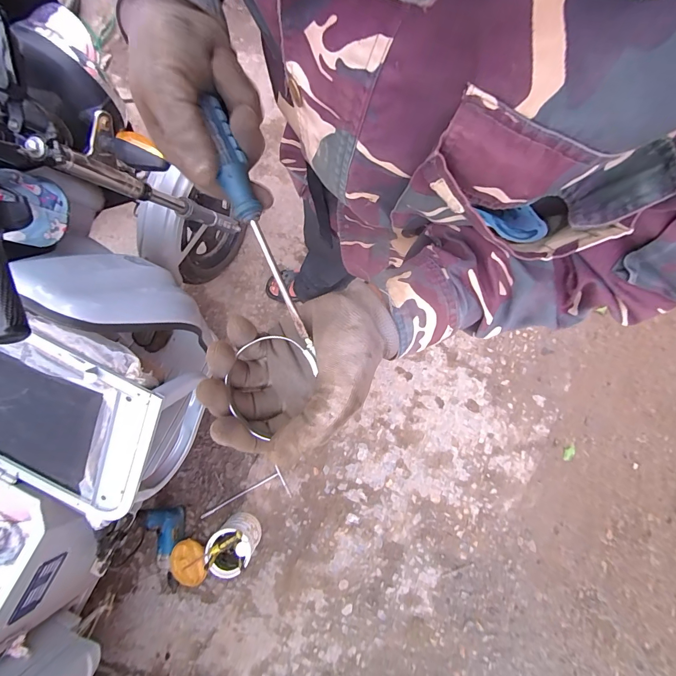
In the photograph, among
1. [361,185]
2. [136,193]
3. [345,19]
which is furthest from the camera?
[136,193]

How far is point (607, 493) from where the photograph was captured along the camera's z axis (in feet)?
3.89

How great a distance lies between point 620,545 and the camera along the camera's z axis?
3.749ft

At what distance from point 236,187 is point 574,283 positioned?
0.27 m

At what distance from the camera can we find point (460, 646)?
107.5cm

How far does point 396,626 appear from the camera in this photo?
1.09 m

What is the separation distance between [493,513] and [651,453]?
1.950 feet

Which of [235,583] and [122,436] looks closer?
[122,436]

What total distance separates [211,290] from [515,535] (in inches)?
52.17

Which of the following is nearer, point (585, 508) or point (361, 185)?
point (361, 185)

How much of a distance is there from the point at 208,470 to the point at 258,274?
2.307 feet

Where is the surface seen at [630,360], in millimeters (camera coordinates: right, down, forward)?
(1038, 79, 1263)

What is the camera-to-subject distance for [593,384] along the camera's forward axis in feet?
4.12

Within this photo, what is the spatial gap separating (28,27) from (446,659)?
1.72 metres

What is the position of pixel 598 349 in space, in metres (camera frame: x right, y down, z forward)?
(0.927, 0.041, 1.268)

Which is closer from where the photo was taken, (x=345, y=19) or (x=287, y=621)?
(x=345, y=19)

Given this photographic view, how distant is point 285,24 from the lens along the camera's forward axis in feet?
0.63

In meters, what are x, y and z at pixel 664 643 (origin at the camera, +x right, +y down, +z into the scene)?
(0.988, 0.926, 1.079)

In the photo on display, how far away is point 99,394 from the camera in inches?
23.04

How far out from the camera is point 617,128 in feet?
0.51

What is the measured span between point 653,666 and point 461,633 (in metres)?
0.57

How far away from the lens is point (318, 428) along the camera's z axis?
239 mm

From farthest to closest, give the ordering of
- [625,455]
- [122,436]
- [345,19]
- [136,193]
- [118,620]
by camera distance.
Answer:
[625,455] → [118,620] → [136,193] → [122,436] → [345,19]
